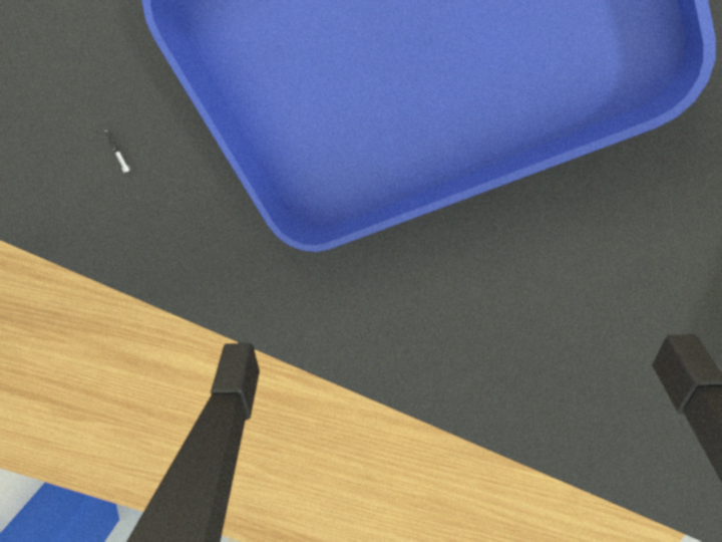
**Question:** At what distance from the camera does the spot at (468, 326) appear?
**Answer:** 12.3 inches from the camera.

**Question:** At what distance from the camera does the bolt at (117, 153) appear?
**Answer:** 11.9 inches from the camera.

**Question:** At what distance from the camera does the tray at (421, 95) appear?
**Answer:** 9.8 inches from the camera.

**Question:** At what distance from the camera does the spot at (654, 395) appear?
**Answer:** 12.1 inches from the camera.

**Question:** At what distance from the camera does the spot at (455, 134) appear?
**Answer:** 10.0 inches from the camera.

